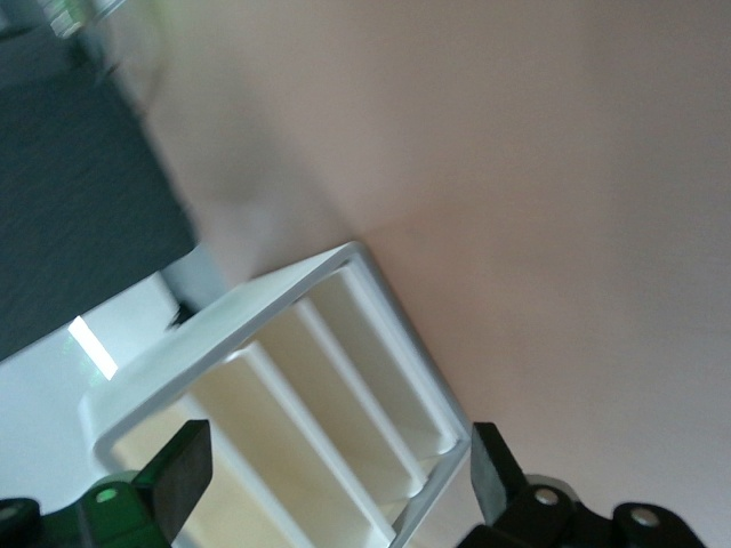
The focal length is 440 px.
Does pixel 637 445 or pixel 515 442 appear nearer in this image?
pixel 637 445

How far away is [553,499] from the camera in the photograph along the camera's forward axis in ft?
0.338

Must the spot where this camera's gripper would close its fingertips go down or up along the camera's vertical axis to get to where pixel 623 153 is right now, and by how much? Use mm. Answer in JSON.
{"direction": "up", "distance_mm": 133}

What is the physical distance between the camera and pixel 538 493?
10.6 centimetres

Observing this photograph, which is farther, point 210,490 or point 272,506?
point 210,490

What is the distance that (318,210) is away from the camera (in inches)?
19.29

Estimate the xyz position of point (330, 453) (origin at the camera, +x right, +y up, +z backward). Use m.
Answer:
(-0.036, -0.165, -0.416)

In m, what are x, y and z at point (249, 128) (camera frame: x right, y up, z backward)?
(-0.133, 0.168, -0.492)

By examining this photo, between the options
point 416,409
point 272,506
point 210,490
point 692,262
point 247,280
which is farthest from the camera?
point 247,280

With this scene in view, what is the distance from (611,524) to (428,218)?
0.983 feet

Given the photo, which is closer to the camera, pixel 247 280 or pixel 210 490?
pixel 210 490

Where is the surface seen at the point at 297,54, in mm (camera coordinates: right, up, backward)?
(-61, 193, -377)

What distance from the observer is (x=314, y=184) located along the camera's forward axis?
1.526 ft

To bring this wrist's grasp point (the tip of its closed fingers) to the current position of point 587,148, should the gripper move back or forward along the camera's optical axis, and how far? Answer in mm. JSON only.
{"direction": "forward", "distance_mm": 94}

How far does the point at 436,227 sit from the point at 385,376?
21.0 centimetres

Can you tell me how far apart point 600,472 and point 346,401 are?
0.250 meters

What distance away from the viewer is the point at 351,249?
45.8 centimetres

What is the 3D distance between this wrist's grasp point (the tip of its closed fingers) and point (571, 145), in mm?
218

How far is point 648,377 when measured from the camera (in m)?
0.316

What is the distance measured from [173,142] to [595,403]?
24.92 inches

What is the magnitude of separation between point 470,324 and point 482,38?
0.248 metres

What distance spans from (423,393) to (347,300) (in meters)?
0.139

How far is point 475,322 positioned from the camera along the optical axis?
1.356ft

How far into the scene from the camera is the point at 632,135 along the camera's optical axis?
239mm

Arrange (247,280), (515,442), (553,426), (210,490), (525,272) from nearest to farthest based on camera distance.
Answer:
(525,272), (553,426), (515,442), (210,490), (247,280)

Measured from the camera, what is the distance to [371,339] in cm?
50.5

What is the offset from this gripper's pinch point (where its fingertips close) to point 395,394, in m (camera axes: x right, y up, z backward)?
(0.042, -0.076, -0.364)
